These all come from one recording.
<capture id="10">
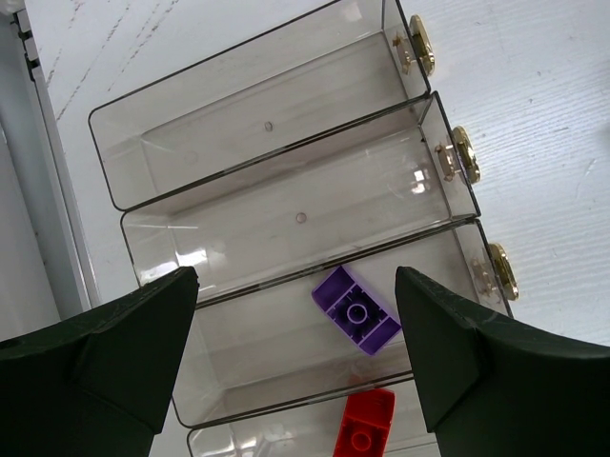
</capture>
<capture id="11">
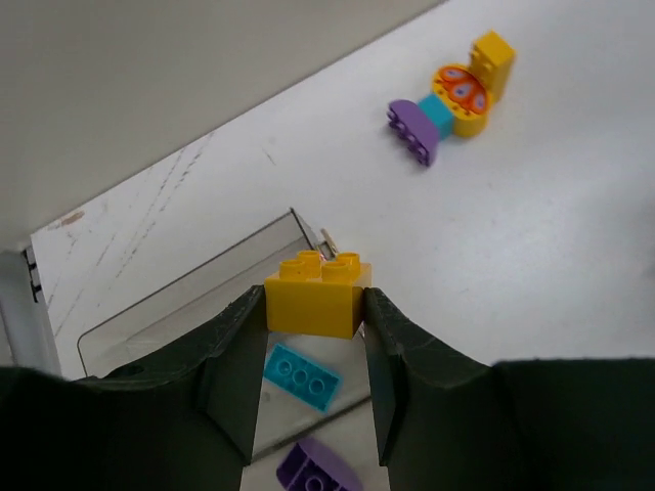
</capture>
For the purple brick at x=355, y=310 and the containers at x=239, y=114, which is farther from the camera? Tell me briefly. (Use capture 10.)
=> The containers is the farther one.
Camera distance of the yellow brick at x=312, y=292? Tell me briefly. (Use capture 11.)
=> The depth is 5 in.
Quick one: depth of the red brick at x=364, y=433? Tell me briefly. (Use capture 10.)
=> Close to 10 in.
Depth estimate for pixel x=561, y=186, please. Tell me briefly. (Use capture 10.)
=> Estimated at 10 in.
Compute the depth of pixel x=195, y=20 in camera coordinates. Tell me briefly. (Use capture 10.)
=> Looks like 12 in.
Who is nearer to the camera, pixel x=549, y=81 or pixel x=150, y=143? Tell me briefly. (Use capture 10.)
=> Pixel x=549, y=81 sits closer.
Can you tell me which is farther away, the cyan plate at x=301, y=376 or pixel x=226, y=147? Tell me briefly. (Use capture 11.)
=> It's pixel x=226, y=147.
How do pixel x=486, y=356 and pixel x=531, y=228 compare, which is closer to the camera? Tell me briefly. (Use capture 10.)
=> Pixel x=486, y=356 is nearer the lens.
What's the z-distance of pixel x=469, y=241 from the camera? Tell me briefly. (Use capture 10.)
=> Roughly 10 in from the viewpoint.
